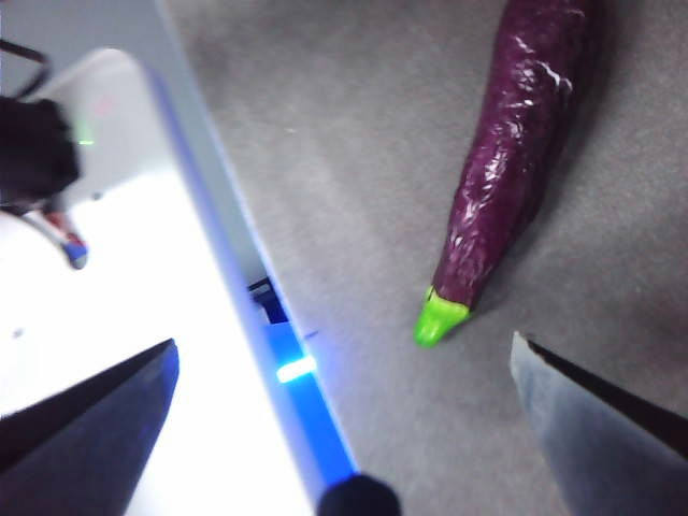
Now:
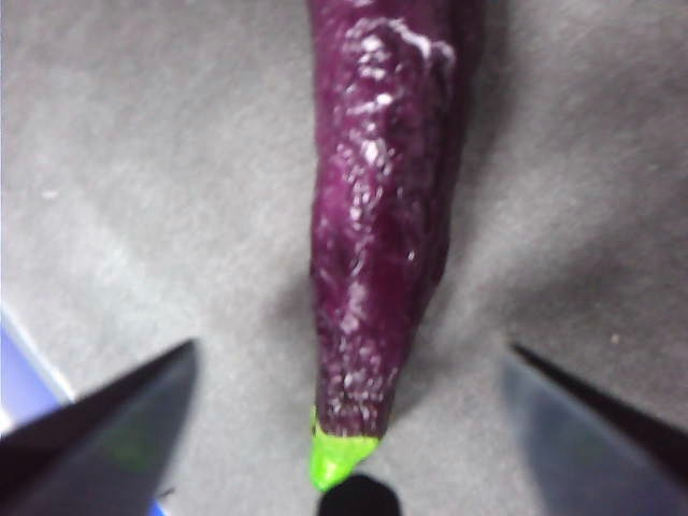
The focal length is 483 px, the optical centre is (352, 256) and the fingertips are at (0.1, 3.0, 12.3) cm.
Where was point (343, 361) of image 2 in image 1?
[461, 252]
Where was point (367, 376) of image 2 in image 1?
[473, 266]
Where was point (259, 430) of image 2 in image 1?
[384, 304]
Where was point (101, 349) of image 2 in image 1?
[295, 232]
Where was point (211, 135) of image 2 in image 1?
[402, 113]
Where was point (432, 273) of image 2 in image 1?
[527, 213]
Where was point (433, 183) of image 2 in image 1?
[541, 157]
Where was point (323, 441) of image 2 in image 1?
[433, 304]
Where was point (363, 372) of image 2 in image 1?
[472, 261]
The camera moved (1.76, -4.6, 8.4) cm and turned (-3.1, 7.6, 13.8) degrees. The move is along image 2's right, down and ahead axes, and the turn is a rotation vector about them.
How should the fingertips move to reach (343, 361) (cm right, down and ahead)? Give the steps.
In image 1: (461, 252)
Lens distortion: small
With the camera's turn undone = (461, 252) rotated by (3.1, -7.6, -13.8) degrees = (389, 209)
Shift in y = 209 - 361 = -152 px
Pixels from centre = 209 - 256 = -47 px
Depth = (focal length * move down - pixels from centre * move ahead) / shift = (483 * (-4.6) - (-47) * 8.4) / (-152) = (-2221.8 - (-394.8)) / (-152) = -1827 / (-152) = 12.0 cm
Right of the camera = (x - centre x) * depth / focal length = (343 - 352) * 12.0 / 483 = -0.2 cm
Down from the camera = (y - centre y) * depth / focal length = (361 - 256) * 12.0 / 483 = 2.6 cm
From the fingertips = (right, down, depth) - fingertips = (-0.2, 2.6, 12.0) - (0.1, 3.0, 12.3) = (-0.3, -0.4, -0.3) cm
Between the fingers? yes
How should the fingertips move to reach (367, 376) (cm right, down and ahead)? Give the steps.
In image 1: (473, 266)
Lens distortion: small
With the camera's turn undone = (473, 266) rotated by (3.1, -7.6, -13.8) degrees = (403, 219)
Shift in y = 219 - 376 = -157 px
Pixels from centre = 219 - 256 = -37 px
Depth = (focal length * move down - pixels from centre * move ahead) / shift = (483 * (-4.6) - (-37) * 8.4) / (-157) = (-2221.8 - (-310.8)) / (-157) = -1911 / (-157) = 12.2 cm
Right of the camera = (x - centre x) * depth / focal length = (367 - 352) * 12.2 / 483 = 0.4 cm
Down from the camera = (y - centre y) * depth / focal length = (376 - 256) * 12.2 / 483 = 3.0 cm
From the fingertips = (right, down, depth) - fingertips = (0.4, 3.0, 12.2) - (0.1, 3.0, 12.3) = (0.3, 0.0, -0.1) cm
Between the fingers? yes
